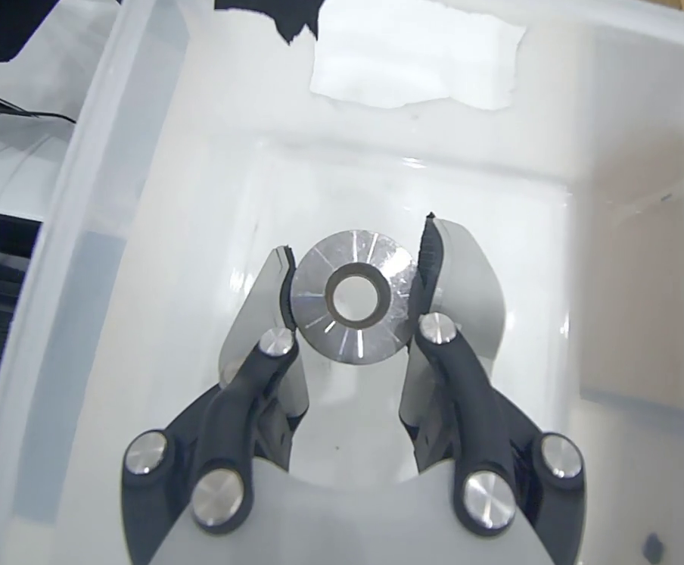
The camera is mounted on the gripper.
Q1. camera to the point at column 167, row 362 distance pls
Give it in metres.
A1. The point at column 167, row 362 has a depth from the camera of 0.176 metres.

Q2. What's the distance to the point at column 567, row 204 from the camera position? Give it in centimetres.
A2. The point at column 567, row 204 appears at a camera distance of 17.9 centimetres.

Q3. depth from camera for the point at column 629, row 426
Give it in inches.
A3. Measured from the camera, the point at column 629, row 426 is 5.2 inches away.

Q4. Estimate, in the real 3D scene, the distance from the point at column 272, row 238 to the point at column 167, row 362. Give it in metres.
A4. The straight-line distance between the point at column 272, row 238 and the point at column 167, row 362 is 0.074 metres.

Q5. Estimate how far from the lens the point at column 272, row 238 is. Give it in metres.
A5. From the lens, the point at column 272, row 238 is about 0.182 metres away.

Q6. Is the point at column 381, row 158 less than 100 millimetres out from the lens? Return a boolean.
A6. False

